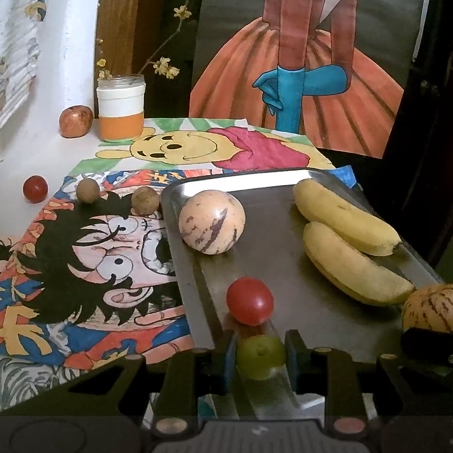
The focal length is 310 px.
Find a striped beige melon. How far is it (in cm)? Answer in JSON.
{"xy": [445, 308], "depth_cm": 15.9}
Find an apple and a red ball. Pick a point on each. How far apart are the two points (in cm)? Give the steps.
Apple: at (261, 354), depth: about 14.6 cm
Red ball: at (249, 299), depth: about 18.5 cm
Difference across the image: about 2.4 cm
Depth difference = 18.5 - 14.6 = 3.9 cm
Distance = sqrt(difference across the image^2 + depth difference^2) = sqrt(2.4^2 + 3.9^2) = 4.6 cm
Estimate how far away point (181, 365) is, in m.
0.092
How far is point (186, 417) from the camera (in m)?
0.062
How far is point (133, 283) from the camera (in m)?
0.209
